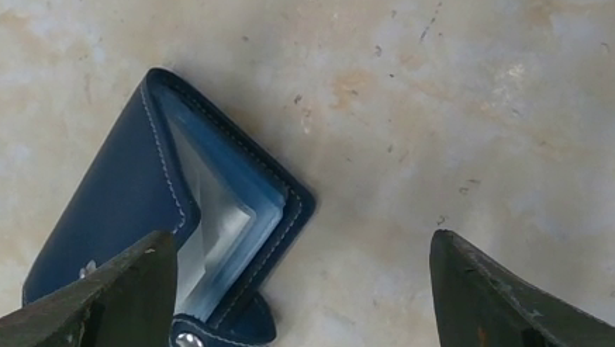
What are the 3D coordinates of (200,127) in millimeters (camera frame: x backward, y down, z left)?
(-198, -15, 35)

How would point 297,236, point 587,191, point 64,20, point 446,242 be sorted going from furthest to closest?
point 64,20
point 297,236
point 587,191
point 446,242

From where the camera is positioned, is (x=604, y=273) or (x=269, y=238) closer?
(x=604, y=273)

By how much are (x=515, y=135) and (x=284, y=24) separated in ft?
0.27

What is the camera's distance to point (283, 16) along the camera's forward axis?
0.20m

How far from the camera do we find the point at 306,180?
0.669 ft

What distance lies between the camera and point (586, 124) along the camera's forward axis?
164 millimetres

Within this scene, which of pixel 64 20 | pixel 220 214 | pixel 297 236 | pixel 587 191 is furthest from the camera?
pixel 64 20

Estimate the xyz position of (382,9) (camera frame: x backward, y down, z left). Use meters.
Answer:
(-0.185, -0.051, -0.023)

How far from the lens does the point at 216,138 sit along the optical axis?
0.20 m

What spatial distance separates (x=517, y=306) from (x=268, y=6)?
0.459 ft

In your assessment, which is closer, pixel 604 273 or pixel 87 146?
pixel 604 273

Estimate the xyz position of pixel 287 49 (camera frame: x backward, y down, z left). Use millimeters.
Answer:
(-201, -41, 6)

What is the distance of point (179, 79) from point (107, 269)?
110 millimetres

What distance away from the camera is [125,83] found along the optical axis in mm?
233

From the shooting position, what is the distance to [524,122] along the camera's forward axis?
17.1 cm

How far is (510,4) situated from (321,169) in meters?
0.08

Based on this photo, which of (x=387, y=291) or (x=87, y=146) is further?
(x=87, y=146)

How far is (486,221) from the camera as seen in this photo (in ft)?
0.59

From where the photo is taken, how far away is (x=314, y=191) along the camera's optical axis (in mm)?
203

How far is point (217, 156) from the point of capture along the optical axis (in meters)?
0.20

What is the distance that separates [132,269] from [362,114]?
0.10m

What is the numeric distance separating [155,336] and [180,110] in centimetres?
9.0
